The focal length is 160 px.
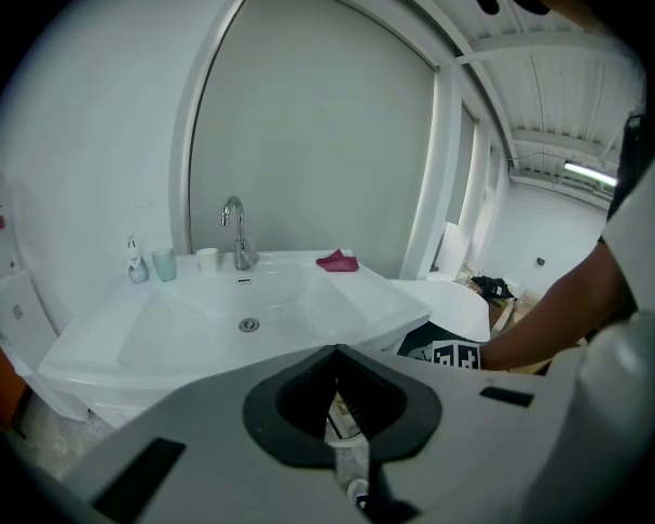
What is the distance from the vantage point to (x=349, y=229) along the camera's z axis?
1.006 metres

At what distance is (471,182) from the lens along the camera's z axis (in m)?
1.517

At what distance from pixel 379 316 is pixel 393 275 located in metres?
1.088

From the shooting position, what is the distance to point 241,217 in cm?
49.7

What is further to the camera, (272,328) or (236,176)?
(236,176)

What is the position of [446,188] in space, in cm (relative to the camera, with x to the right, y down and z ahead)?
(96.3, -60.8, 108.0)

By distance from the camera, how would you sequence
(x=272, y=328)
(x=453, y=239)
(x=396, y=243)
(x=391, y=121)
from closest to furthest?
(x=272, y=328) → (x=391, y=121) → (x=396, y=243) → (x=453, y=239)

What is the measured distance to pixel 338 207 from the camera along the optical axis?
917 mm

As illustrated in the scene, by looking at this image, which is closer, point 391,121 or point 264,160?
point 264,160

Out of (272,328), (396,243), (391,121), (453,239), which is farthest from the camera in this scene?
(453,239)

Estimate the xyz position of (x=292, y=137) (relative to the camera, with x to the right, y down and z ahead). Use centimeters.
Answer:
(-16.9, -59.6, 66.0)

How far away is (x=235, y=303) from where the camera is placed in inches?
20.70

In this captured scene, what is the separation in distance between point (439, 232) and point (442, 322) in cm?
93.1

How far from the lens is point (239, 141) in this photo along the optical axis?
56.8 cm

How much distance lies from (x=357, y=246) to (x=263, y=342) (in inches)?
32.77

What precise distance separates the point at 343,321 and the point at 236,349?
0.333m

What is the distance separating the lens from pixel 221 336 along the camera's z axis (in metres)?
0.433

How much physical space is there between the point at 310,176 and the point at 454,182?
5.483 feet

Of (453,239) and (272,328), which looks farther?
(453,239)

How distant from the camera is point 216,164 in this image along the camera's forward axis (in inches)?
22.18

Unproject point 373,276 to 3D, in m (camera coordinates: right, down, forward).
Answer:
(0.194, 0.061, 0.665)

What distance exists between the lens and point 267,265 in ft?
2.022

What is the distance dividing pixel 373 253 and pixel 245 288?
92.8cm
